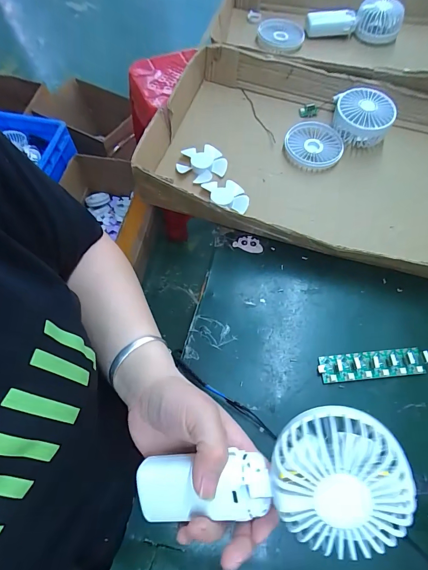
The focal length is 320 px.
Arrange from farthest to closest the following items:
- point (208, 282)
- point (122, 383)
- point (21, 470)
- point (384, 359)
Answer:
1. point (208, 282)
2. point (384, 359)
3. point (122, 383)
4. point (21, 470)

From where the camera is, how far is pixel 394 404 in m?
0.320

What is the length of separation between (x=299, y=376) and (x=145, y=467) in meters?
0.190

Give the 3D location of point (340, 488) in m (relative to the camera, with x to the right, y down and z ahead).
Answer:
(0.076, 0.123, 0.175)

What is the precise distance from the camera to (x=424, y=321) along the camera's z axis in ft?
1.197

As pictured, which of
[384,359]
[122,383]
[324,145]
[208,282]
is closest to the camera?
[122,383]

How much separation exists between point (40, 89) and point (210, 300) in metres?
1.252

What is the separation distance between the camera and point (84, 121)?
1.498 metres

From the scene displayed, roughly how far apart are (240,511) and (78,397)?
5.47 inches

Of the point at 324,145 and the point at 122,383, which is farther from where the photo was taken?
the point at 324,145

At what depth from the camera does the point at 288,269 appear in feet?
1.365

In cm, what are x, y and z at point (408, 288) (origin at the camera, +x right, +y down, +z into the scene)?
(25.0, 0.7, 39.1)

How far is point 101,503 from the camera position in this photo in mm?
314

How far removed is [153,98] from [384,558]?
108.7 cm

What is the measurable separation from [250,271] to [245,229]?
0.057 m

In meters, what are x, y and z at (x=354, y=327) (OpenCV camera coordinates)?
(0.170, 0.052, 0.368)

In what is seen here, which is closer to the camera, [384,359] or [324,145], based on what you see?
[384,359]

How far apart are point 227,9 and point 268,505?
0.871 m

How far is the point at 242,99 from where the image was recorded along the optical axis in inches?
22.53

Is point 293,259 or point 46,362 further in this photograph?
point 293,259

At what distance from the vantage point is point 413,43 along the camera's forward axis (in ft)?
2.212

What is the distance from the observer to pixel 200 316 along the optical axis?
0.385m

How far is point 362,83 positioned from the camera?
51.8cm
